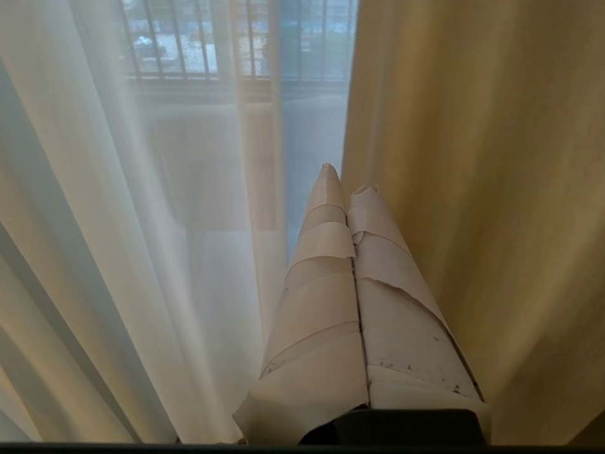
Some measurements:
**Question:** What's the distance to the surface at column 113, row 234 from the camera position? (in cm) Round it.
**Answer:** ~60 cm

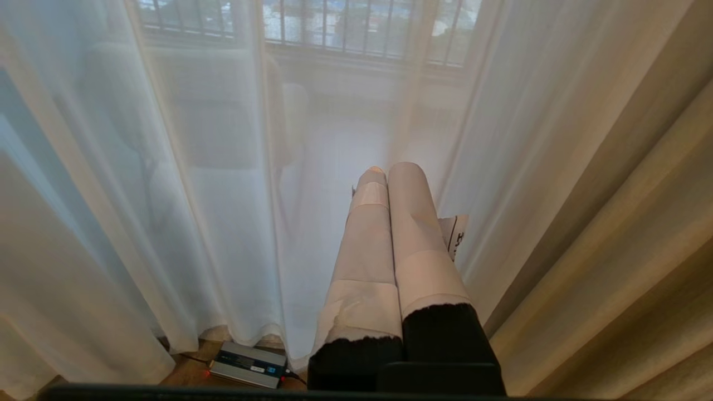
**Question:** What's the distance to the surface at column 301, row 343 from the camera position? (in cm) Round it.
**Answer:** ~105 cm

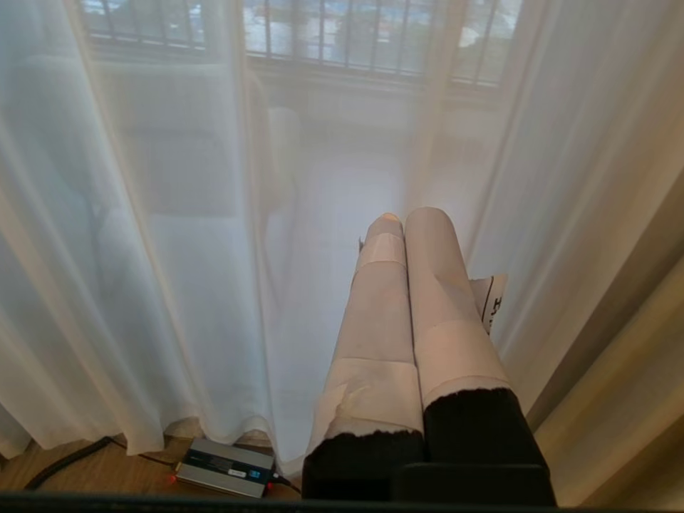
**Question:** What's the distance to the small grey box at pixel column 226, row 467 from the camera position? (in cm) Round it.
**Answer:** ~111 cm

